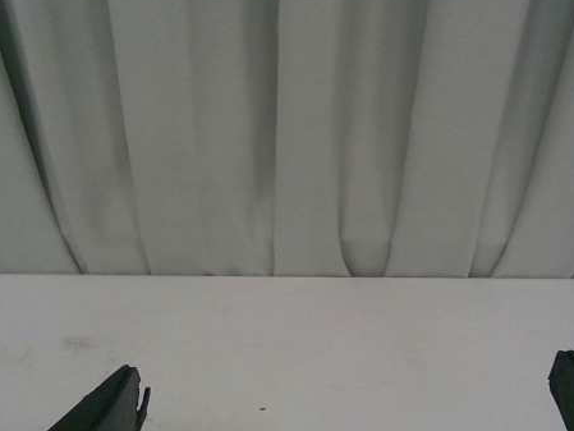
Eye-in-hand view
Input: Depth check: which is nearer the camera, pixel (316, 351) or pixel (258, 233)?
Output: Pixel (316, 351).
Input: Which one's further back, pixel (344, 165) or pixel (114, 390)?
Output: Pixel (344, 165).
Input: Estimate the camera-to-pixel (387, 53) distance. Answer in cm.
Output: About 47.4cm.
